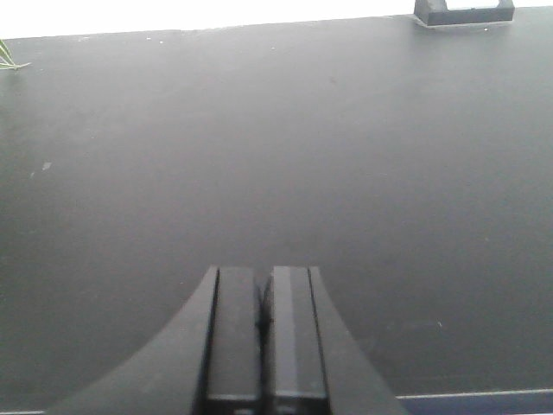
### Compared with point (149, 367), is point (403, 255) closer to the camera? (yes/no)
no

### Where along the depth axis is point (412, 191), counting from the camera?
about 14.2 inches

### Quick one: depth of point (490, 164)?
about 15.2 inches

